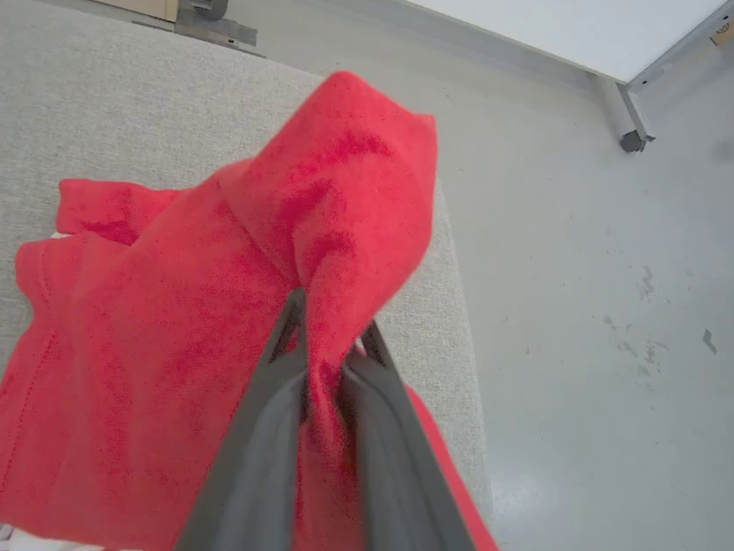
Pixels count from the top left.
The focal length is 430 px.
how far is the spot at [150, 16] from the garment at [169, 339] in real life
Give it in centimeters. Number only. 83.9
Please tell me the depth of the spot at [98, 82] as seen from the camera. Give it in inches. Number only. 10.4
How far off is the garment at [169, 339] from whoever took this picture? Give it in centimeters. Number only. 12.9
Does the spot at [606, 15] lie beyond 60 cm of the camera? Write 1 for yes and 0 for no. 1
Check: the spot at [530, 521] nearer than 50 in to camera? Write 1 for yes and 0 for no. 1
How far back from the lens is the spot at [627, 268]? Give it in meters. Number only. 1.083
